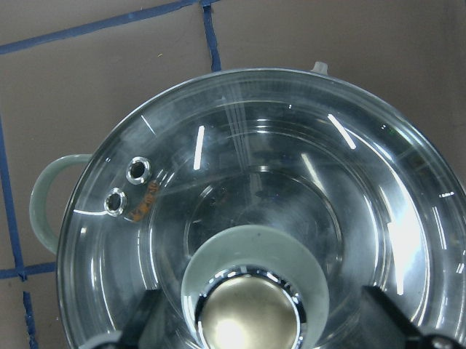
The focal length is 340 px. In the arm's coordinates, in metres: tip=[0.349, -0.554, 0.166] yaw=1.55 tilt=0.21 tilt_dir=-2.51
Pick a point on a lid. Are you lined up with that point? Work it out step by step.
Lid: pixel (316, 192)
Going straight down, the gripper lands at: (259, 298)
Gap right in the image ≈ 0.041 m
Gap up in the image ≈ 0.051 m
Image right, in the arm's axes = (cos(yaw), sin(yaw)) = (cos(1.55), sin(1.55)) = (0.021, 1.000)
Image up, in the arm's axes = (-sin(yaw), cos(yaw)) = (-1.000, 0.021)
Move = gap right * image right + gap up * image up = 0.041 * (0.021, 1.000) + 0.051 * (-1.000, 0.021) = (-0.050, 0.042) m
Target = tip + move = (0.349, -0.554) + (-0.050, 0.042) = (0.299, -0.512) m
Length of the move = sqrt((-0.050)^2 + 0.042^2) = 0.065 m
Lined up (within 0.02 m)? 0.065 >= 0.02, so no
